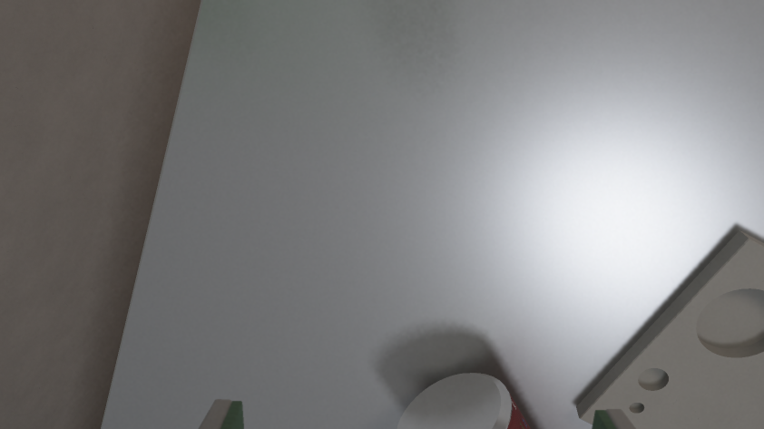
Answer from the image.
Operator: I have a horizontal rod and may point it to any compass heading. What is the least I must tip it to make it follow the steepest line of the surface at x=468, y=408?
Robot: 90 deg
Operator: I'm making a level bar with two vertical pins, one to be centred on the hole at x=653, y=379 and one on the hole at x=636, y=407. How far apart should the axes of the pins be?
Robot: 2 cm
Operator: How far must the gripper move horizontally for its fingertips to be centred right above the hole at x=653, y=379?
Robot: 16 cm
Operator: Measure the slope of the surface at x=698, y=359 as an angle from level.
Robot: 0 deg
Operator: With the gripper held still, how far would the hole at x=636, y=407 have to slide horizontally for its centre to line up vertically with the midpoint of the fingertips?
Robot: 17 cm
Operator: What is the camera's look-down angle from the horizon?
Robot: 65 deg
